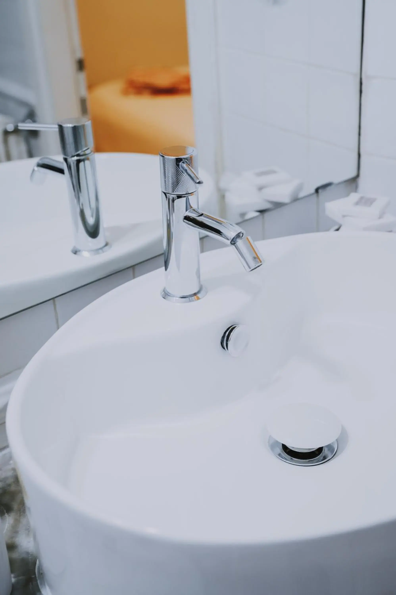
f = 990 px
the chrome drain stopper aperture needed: 7 cm
